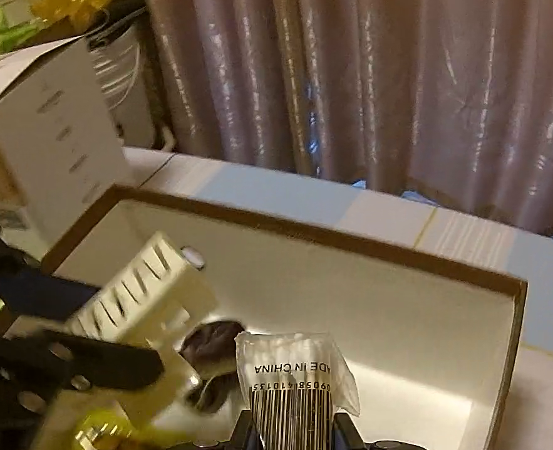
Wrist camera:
Is it point (183, 204) or point (437, 171) that's closer to the camera? Point (183, 204)
Point (53, 200) or point (298, 131), farther from camera? Point (298, 131)
What's the camera's distance to point (389, 90)? [centimeters] Roughly is fine. 127 cm
Along the viewing direction, how far away is point (428, 146)? [centimeters] Roughly is fine. 135 cm
Looking at this photo, what's the depth of point (329, 347)? [centimeters] Roughly is fine. 14 cm
